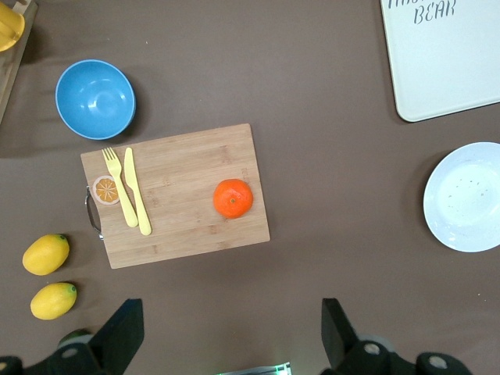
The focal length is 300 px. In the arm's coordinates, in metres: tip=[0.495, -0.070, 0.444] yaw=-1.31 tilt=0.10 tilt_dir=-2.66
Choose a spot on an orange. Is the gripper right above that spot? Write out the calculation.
Orange: at (233, 197)
Spot straight below the gripper: (242, 184)
Gap right in the picture ≈ -0.016 m
Gap up in the picture ≈ -0.021 m
Picture right, in the arm's axes = (cos(yaw), sin(yaw)) = (cos(-1.31), sin(-1.31)) = (0.258, -0.966)
Picture up, in the arm's axes = (-sin(yaw), cos(yaw)) = (0.966, 0.258)
Move = gap right × picture right + gap up × picture up = -0.016 × (0.258, -0.966) + (-0.021) × (0.966, 0.258) = (-0.024, 0.010) m
Target = tip + move = (0.495, -0.070) + (-0.024, 0.010) = (0.471, -0.060) m
Distance to move = √((-0.024)² + 0.010²) = 0.026 m
Lined up (within 0.02 m)? 0.026 ≥ 0.02, so no
